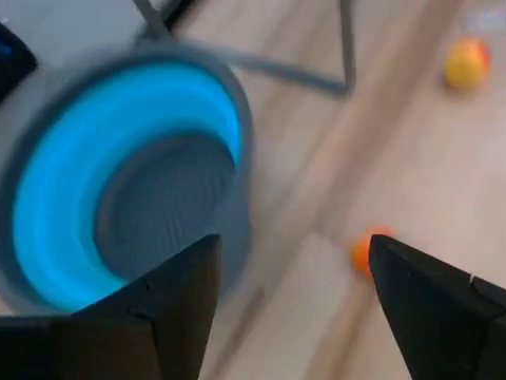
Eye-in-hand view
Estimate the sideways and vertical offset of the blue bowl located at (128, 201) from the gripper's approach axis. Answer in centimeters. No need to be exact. 13 centimetres left, then 5 centimetres down.
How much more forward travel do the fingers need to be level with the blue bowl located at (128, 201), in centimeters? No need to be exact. 18 centimetres.
